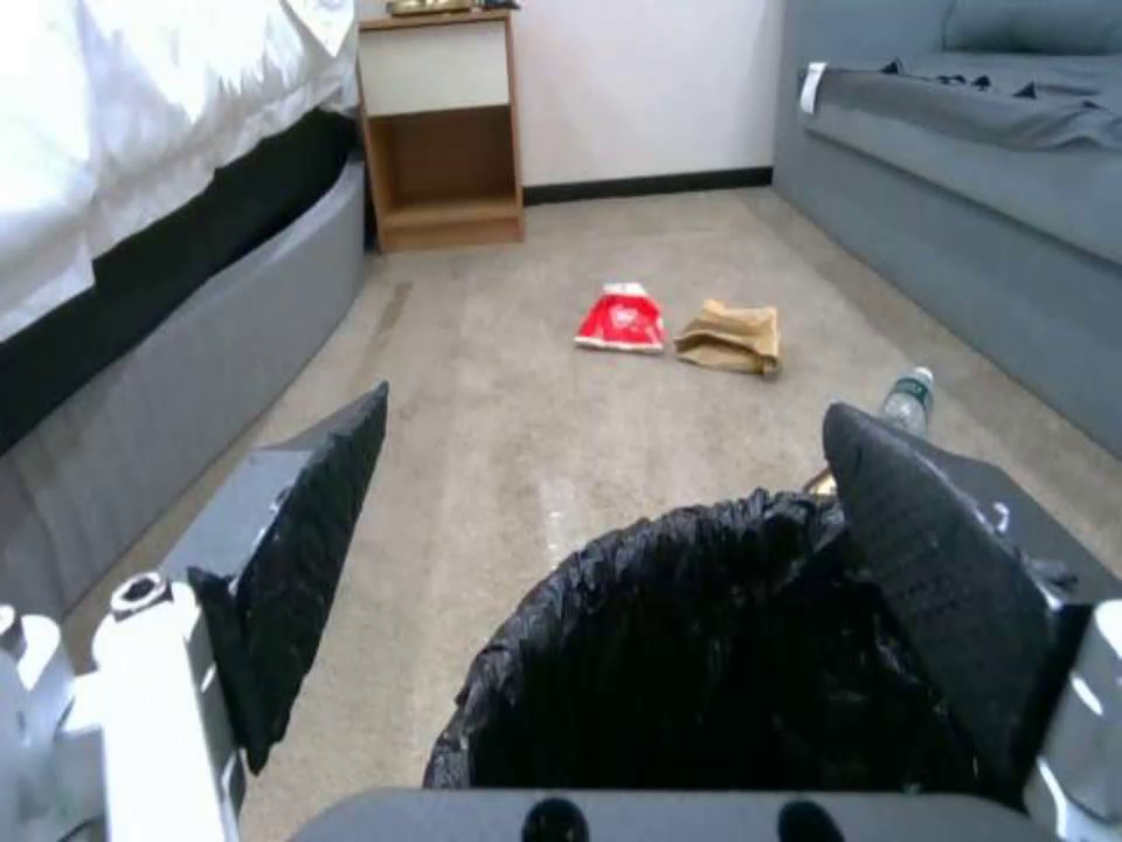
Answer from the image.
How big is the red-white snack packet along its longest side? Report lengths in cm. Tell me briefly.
Probably 14.1cm.
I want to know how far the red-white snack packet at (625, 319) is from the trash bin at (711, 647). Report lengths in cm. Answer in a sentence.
I get 80.9cm.
